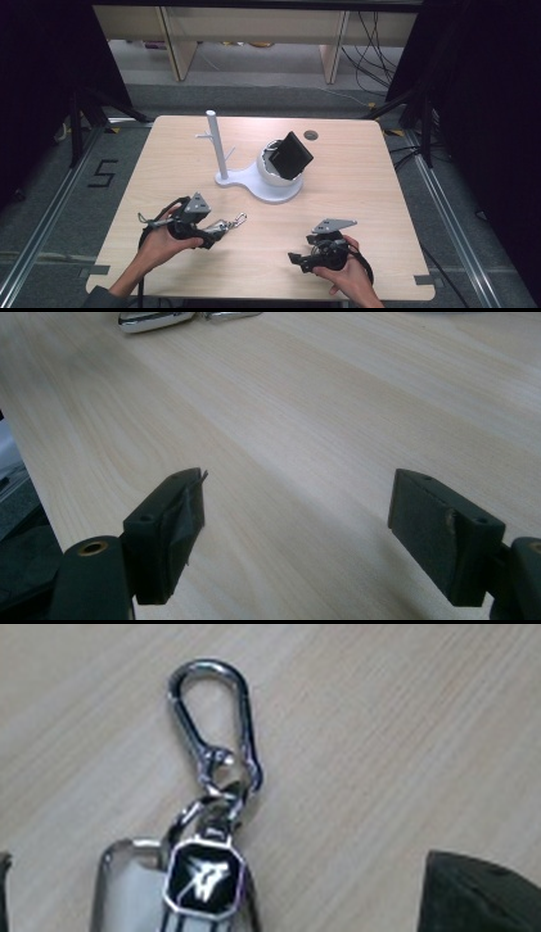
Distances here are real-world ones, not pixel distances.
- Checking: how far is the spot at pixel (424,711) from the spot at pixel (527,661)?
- The distance is about 1.4 inches.
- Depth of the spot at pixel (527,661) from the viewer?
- It's 8.0 inches away.
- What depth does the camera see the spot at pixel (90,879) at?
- Approximately 6.0 inches.
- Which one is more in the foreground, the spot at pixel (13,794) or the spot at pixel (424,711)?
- That would be the spot at pixel (13,794).
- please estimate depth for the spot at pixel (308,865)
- Approximately 6.4 inches.
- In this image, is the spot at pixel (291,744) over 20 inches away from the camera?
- No
